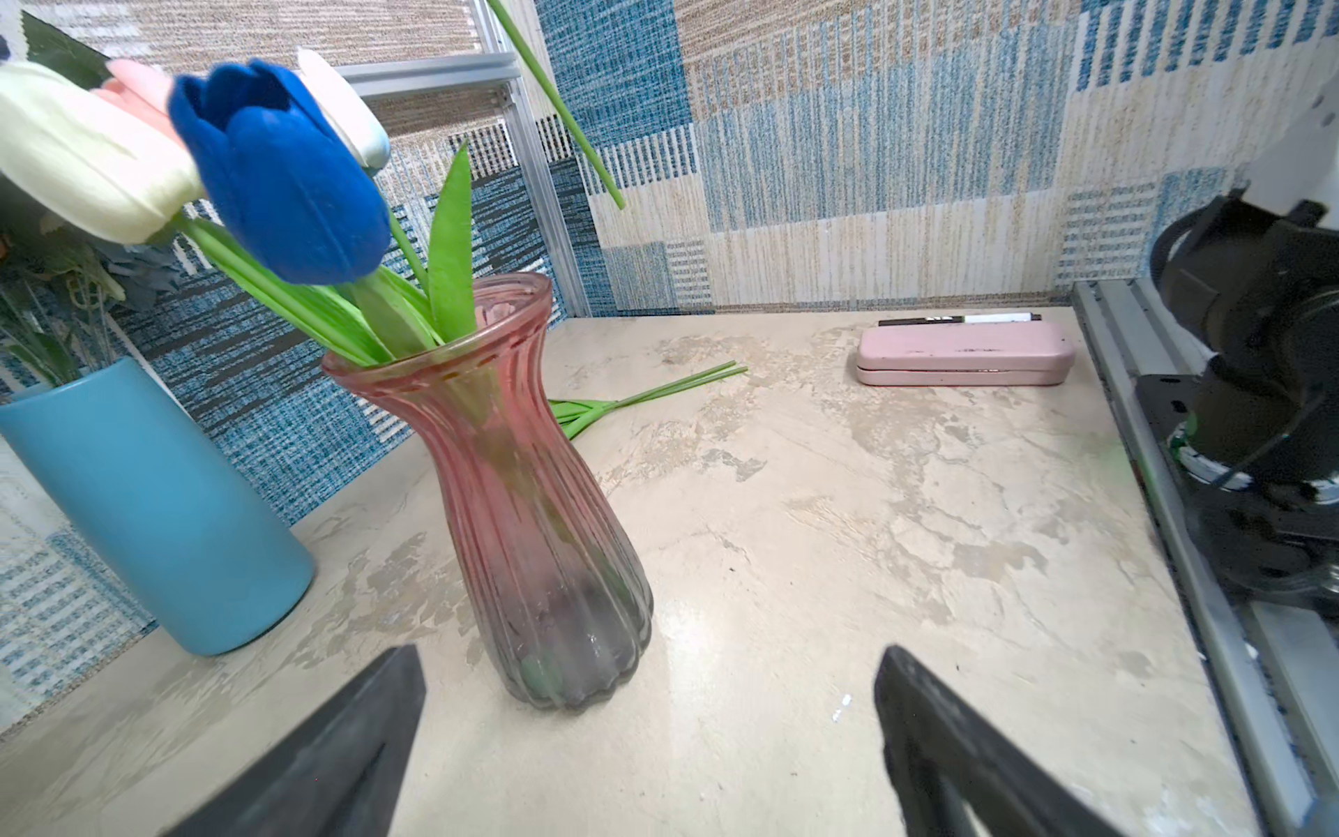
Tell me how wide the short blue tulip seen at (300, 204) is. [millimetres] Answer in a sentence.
The physical width of the short blue tulip seen at (300, 204) comes out to 31 millimetres.
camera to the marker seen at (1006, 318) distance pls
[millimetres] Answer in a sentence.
The marker seen at (1006, 318) appears at a camera distance of 460 millimetres.
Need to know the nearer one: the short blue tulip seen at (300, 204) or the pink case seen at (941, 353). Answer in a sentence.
Between the short blue tulip seen at (300, 204) and the pink case seen at (941, 353), the one closer to the camera is the short blue tulip.
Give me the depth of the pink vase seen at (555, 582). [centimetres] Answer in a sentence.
The pink vase seen at (555, 582) sits 23.7 centimetres from the camera.
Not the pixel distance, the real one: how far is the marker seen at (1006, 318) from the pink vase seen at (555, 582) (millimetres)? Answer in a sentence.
Measured in 3D, the distance from the marker seen at (1006, 318) to the pink vase seen at (555, 582) is 488 millimetres.
